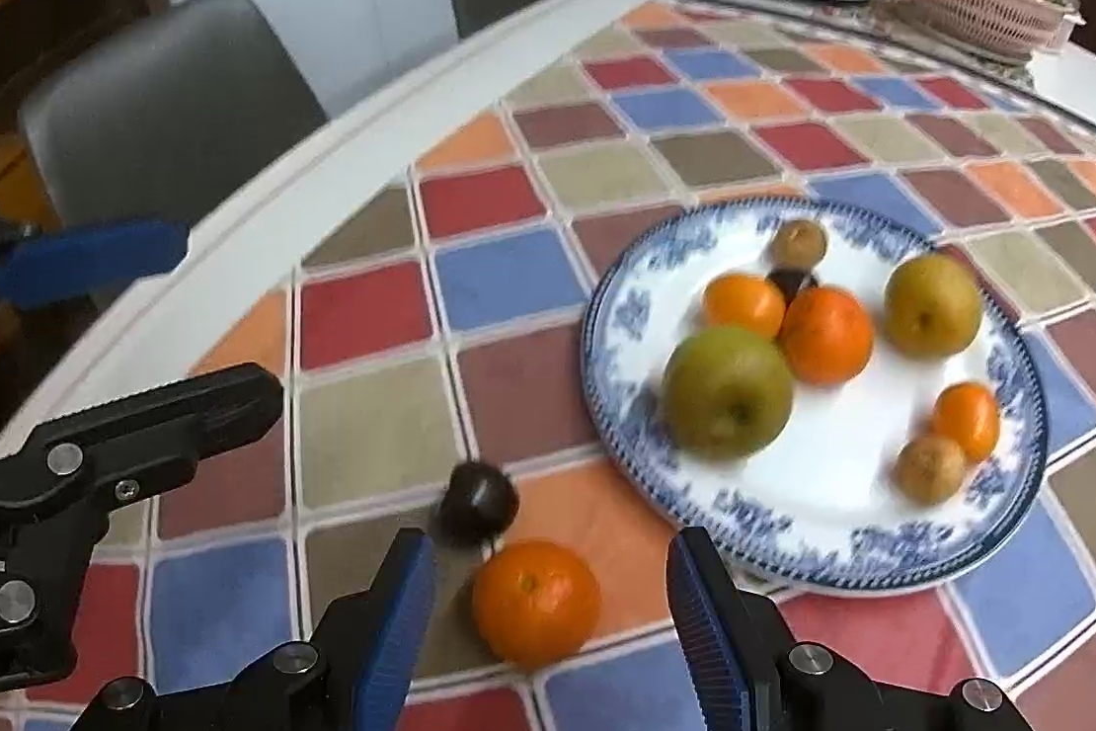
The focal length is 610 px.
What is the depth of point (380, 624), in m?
0.091
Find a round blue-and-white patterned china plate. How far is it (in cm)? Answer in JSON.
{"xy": [1020, 489], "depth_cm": 18.8}
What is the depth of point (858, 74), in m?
0.455
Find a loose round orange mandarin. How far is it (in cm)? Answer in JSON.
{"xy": [536, 599], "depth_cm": 17.0}
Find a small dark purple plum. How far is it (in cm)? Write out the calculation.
Position in the image: (478, 502)
Opposite edges: (463, 544), (494, 466)
Apparent span = √((494 - 463)² + (544 - 466)²) = 84 px
True span ≈ 2.9 cm
Depth = focal length · true span / apparent span = 610 · 2.9 / 84 = 21.1 cm
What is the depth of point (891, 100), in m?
0.422
